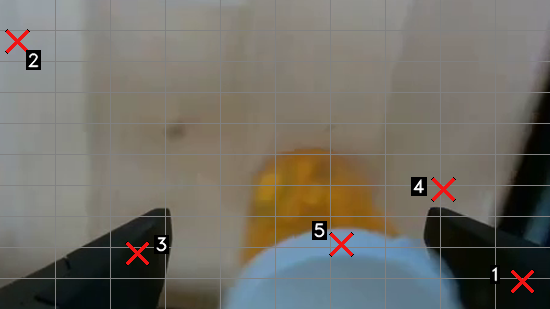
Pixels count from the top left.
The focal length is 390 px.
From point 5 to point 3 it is 4.5 cm.
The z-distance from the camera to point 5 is 6.7 cm.
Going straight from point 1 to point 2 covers 14.2 cm.
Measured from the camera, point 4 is 13.6 cm away.
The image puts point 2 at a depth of 11.6 cm.
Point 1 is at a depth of 7.0 cm.
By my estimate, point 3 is 8.4 cm from the camera.
